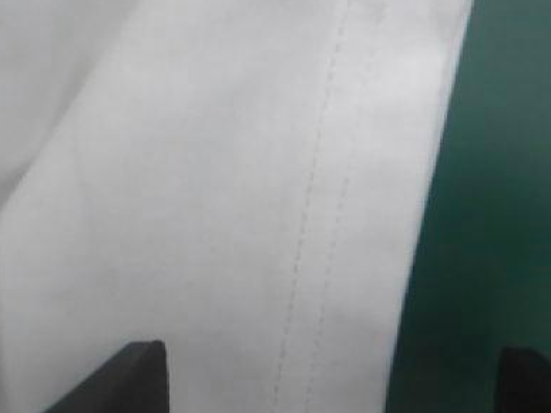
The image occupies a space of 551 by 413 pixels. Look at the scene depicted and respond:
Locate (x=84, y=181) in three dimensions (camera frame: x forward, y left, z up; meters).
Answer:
(0.128, 0.034, 0.004)

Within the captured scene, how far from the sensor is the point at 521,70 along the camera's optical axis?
118 mm

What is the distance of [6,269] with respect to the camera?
13.3 cm

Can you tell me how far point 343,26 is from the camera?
0.12m

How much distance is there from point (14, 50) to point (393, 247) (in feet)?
0.24

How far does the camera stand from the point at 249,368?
13.7 cm

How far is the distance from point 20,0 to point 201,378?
75 mm

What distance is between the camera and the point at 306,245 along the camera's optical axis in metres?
0.13

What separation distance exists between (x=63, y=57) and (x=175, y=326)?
52 millimetres

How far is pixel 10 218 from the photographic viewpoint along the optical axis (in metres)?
0.13

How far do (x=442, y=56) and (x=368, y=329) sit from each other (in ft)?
0.17

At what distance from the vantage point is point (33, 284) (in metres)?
0.13

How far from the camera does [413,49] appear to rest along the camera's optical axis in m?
0.12

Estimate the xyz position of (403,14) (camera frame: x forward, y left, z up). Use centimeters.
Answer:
(11.8, -2.2, 3.2)

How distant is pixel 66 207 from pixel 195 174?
0.080 feet

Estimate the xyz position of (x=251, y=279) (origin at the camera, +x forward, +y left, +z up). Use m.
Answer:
(0.131, 0.004, -0.014)

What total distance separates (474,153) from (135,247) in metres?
0.06

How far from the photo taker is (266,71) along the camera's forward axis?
122 millimetres
